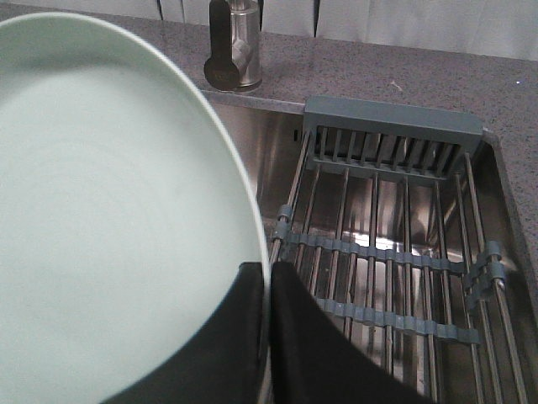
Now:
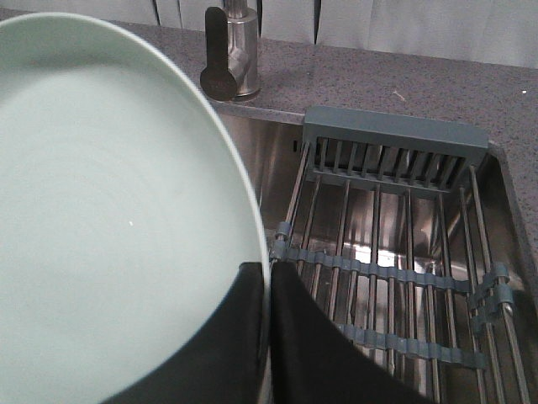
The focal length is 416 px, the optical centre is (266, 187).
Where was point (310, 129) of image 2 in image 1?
[310, 118]
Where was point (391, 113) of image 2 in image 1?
[389, 102]
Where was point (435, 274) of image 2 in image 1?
[431, 257]
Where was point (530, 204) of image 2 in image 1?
[521, 188]
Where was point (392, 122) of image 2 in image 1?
[389, 111]
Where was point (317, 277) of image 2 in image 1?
[317, 259]
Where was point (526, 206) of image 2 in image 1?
[518, 189]
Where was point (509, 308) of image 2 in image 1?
[502, 283]
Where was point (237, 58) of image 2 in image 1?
[240, 49]
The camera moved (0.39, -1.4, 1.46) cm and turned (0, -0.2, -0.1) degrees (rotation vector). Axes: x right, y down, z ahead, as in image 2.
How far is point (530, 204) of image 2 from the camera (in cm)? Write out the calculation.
Same point in image 1: (521, 188)
Lens distortion: small
Without the rotation = (521, 188) rotated by (0, 0.2, 0.1) degrees = (523, 188)
Parallax in y = 188 − 204 = -16 px
Pixels from centre = 188 − 187 = 1 px
Depth = (focal length × move down − pixels from centre × move ahead) / parallax = (416 × (-1.4) − 1 × 1.46) / (-16) = (-582.4 − 1.46) / (-16) = -583.86 / (-16) = 36.5 cm
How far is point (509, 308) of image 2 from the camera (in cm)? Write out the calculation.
Same point in image 1: (502, 283)
Lens distortion: small
Without the rotation = (502, 283) rotated by (0, 0.2, 0.1) degrees = (504, 284)
Parallax in y = 284 − 308 = -24 px
Pixels from centre = 284 − 187 = 97 px
Depth = (focal length × move down − pixels from centre × move ahead) / parallax = (416 × (-1.4) − 97 × 1.46) / (-24) = (-582.4 − 141.62) / (-24) = -724.02 / (-24) = 30.2 cm
